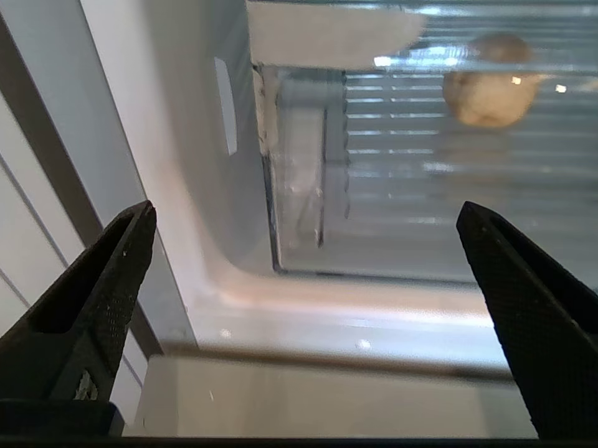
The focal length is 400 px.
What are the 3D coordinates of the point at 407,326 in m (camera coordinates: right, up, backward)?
(0.054, -0.052, -0.208)

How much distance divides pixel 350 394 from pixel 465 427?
0.197ft

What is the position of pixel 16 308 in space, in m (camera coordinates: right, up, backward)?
(-0.193, -0.058, -0.261)

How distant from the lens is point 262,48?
0.421 feet

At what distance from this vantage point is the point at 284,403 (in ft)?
0.71

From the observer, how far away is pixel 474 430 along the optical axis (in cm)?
21.4

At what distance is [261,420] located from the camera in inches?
8.31

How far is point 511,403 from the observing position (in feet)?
0.73

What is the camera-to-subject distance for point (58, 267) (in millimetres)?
228

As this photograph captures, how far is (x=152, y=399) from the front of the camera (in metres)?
0.22

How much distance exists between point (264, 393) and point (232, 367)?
0.02 m

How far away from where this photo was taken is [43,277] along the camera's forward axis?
233 mm

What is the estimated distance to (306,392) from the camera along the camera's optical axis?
22.2cm

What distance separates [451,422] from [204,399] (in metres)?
0.13

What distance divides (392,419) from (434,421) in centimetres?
2.2

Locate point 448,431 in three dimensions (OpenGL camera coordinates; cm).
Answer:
(7.9, -11.0, -21.6)
